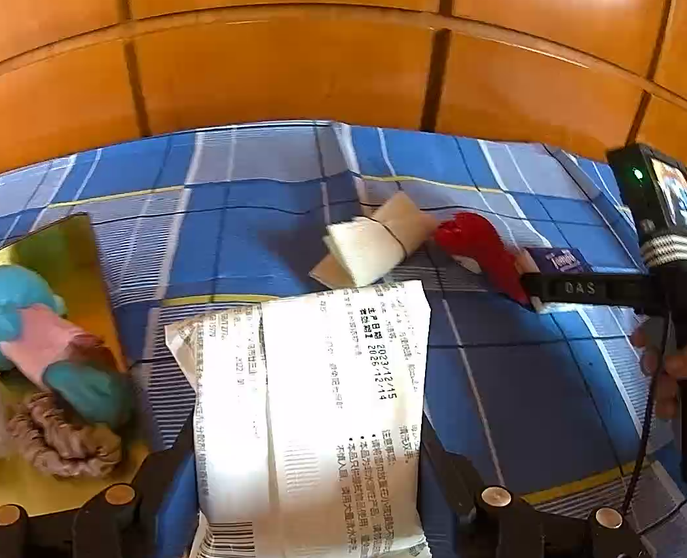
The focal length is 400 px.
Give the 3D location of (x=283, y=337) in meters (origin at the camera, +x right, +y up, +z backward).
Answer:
(-0.017, -0.017, -0.113)

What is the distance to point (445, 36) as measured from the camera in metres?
0.425

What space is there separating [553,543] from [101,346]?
216 mm

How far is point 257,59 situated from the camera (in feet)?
1.385

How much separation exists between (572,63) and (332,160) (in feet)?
1.285

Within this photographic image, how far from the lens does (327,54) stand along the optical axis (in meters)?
0.430

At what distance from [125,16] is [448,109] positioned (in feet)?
1.388

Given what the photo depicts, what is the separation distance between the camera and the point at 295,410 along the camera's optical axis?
4.05 inches

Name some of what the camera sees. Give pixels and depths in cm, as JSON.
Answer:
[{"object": "blue checked cloth", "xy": [245, 219], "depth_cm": 33.1}]

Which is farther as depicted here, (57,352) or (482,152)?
(482,152)

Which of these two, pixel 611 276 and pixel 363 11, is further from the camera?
pixel 363 11

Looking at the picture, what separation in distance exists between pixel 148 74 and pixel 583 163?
0.587m

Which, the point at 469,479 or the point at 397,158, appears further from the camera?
the point at 397,158

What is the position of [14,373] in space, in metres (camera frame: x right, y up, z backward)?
(-0.227, -0.062, -0.205)

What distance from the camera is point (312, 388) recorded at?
0.106 metres

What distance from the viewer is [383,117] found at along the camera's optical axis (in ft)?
1.633

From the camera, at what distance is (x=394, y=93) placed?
1.559 feet

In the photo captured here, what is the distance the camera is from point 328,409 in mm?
103
